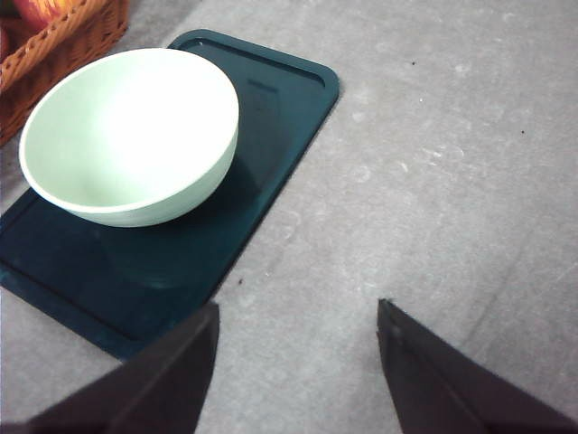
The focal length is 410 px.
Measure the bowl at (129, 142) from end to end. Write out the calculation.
Actual size ~ 12.8 cm
Endpoints: (21, 137), (236, 137)
Size in pixels = 236 - 21 = 215 px
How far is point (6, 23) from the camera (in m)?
0.378
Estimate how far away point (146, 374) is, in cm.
8.2
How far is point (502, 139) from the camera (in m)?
0.307
